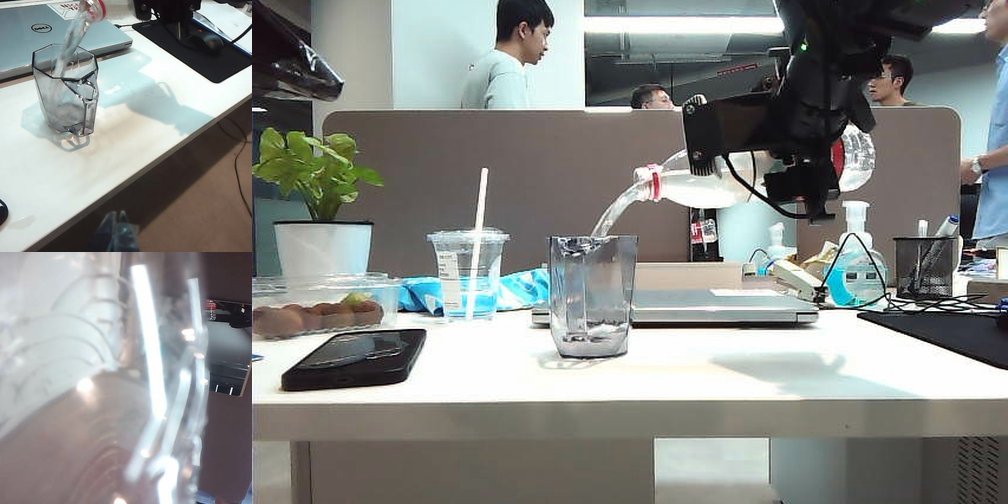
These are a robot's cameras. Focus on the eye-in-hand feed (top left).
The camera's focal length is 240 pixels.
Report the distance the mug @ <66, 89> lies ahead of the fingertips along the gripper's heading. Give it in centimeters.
20.2 centimeters.
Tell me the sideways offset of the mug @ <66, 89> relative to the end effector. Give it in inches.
Left 3.1 inches.
